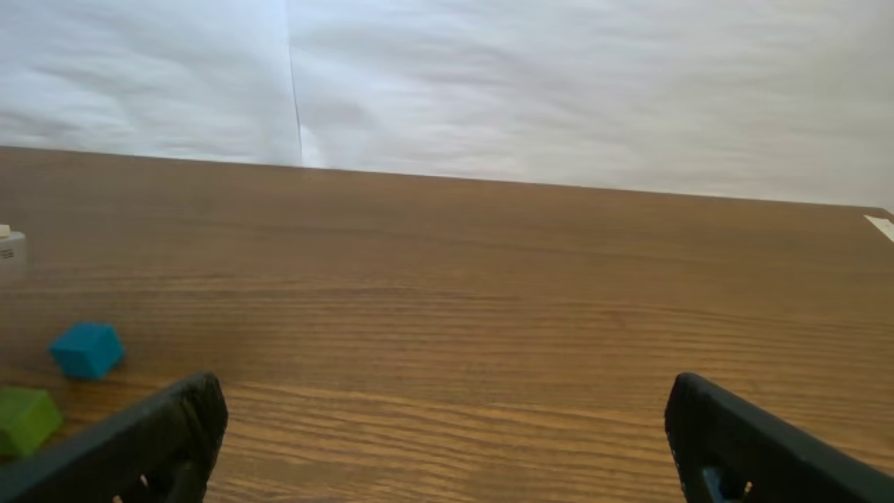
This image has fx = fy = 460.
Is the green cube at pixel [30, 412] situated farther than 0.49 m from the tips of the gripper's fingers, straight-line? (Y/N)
N
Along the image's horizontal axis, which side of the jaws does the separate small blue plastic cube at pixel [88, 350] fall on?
left
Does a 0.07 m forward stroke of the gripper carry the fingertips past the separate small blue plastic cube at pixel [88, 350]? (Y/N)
N
